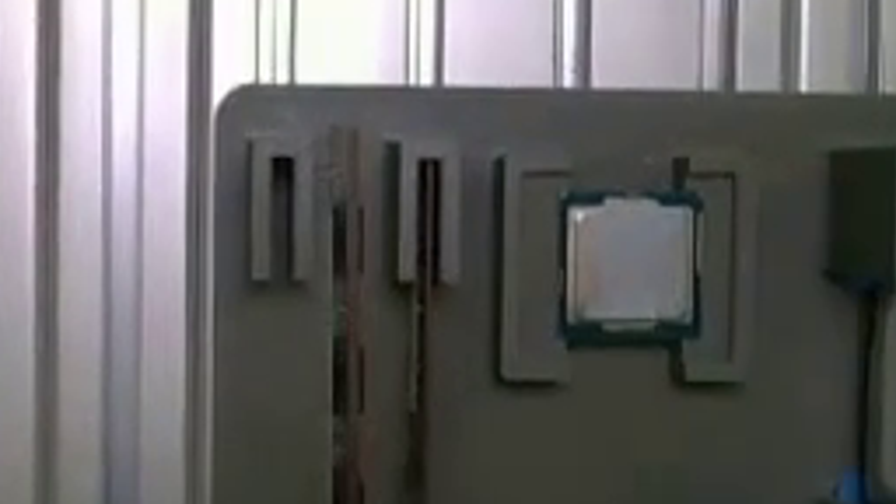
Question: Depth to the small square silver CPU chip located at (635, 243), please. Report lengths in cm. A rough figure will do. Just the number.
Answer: 35

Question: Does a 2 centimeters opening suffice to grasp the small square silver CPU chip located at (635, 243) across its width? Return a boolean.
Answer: false

